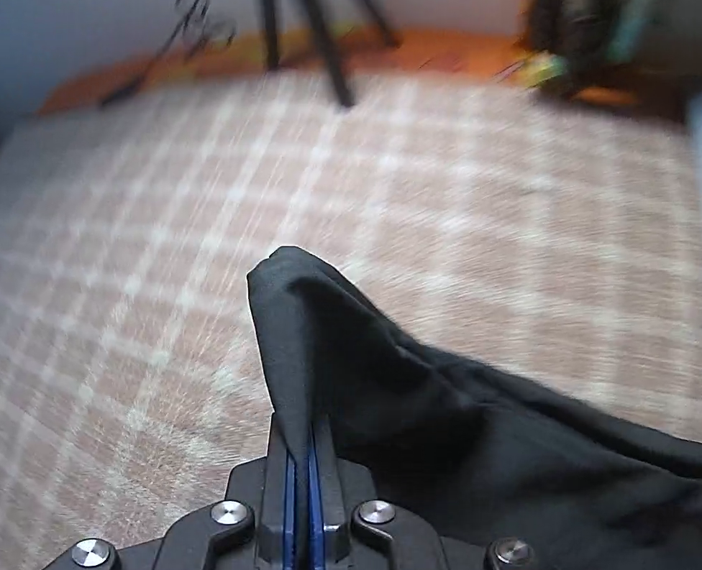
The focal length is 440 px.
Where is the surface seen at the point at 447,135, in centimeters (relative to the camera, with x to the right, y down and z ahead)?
(6.6, -9.9, 27.9)

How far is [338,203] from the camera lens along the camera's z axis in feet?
0.862

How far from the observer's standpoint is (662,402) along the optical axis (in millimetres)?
183

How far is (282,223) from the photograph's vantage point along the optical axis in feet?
0.858

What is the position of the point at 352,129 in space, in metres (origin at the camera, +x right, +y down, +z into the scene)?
(0.003, -0.107, 0.292)

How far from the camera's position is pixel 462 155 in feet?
0.886

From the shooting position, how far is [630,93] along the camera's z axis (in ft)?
0.898

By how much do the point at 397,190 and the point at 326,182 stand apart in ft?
0.146

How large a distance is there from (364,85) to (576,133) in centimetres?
15.9

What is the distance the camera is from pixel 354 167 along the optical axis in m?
0.275

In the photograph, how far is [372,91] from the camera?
1.002ft

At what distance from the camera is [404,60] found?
321mm

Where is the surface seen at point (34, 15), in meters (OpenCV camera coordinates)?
(-0.355, -0.330, 0.348)

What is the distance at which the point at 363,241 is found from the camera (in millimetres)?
247
